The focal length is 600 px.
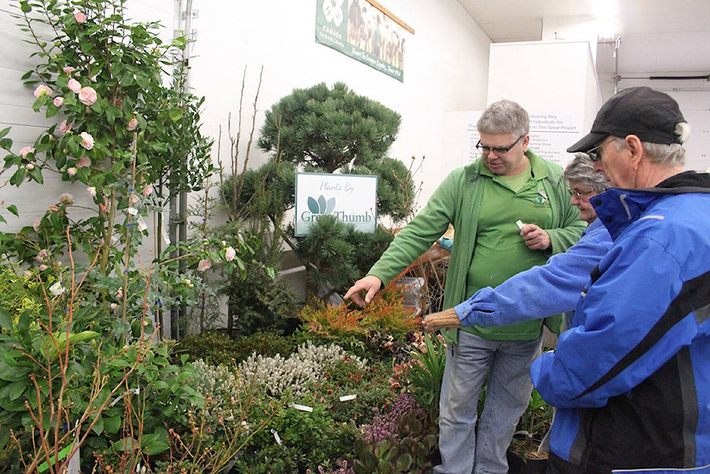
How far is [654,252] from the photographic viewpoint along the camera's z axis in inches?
46.3

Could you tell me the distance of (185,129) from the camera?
301 cm

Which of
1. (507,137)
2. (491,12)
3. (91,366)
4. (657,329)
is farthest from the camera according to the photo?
(491,12)

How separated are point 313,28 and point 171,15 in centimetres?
194

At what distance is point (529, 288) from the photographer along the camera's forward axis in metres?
1.83

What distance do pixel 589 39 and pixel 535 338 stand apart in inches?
331

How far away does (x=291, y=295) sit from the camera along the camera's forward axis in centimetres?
369

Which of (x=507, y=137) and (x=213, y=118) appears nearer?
(x=507, y=137)

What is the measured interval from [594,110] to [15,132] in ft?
27.9

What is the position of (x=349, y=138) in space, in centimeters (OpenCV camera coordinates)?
(-4, -65, 397)

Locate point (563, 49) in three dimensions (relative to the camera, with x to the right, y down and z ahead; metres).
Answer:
(2.55, -2.30, 7.35)

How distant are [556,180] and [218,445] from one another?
1679mm

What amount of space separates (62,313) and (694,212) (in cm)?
195

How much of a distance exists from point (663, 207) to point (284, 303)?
8.81 feet

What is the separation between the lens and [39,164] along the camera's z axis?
2.70 meters

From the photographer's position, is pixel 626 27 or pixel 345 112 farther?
pixel 626 27

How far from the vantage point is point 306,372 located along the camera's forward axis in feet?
9.69

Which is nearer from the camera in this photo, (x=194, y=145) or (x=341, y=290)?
(x=194, y=145)

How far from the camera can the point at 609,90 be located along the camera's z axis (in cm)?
1471

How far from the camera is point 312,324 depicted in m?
3.64

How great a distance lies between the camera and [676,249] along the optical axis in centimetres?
117

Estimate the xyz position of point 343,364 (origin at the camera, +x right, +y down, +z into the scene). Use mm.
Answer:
(-60, 673, 3162)

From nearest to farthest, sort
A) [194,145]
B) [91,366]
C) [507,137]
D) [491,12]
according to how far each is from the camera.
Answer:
[91,366], [507,137], [194,145], [491,12]
